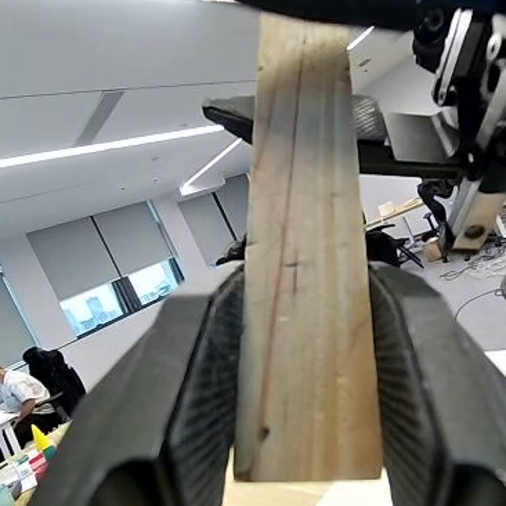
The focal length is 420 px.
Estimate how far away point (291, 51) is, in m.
0.12
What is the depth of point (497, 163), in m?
0.13
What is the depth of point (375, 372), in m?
0.08
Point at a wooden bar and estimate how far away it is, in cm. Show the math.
Pixel: (306, 147)
Endpoints: (307, 480), (331, 27)
Apparent size = sqrt((331 - 307)^2 + (480 - 27)^2) = 454 px
True size ≈ 11.1 cm
Distance from the camera = focal length * true size / apparent size = 420 * 11.1 / 454 = 10.3 cm
